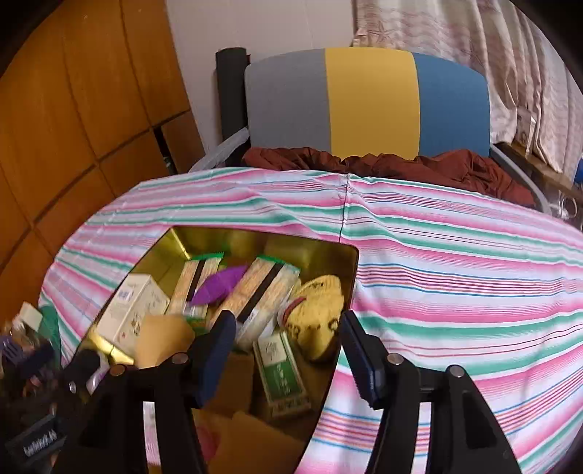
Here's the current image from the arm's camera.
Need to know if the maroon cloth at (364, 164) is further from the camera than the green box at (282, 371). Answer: Yes
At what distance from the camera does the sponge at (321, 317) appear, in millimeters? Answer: 169mm
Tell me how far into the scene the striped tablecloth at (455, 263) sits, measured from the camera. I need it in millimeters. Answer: 240mm
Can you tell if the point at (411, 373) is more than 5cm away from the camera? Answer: Yes
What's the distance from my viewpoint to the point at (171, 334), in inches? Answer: 7.8in
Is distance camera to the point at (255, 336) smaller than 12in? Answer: Yes
